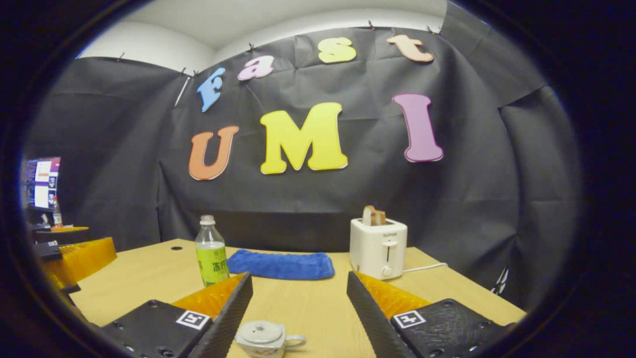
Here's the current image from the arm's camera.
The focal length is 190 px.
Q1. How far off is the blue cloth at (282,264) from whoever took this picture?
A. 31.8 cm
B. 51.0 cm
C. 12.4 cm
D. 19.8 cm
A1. B

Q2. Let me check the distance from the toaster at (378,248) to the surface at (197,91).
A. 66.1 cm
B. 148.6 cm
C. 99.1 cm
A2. B

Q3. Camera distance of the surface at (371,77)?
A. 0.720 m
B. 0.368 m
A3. A

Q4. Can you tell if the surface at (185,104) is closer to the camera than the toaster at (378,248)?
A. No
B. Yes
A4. A

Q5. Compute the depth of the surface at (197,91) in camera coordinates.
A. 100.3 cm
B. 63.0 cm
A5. A

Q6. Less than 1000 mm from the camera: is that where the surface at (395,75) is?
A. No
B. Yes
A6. B

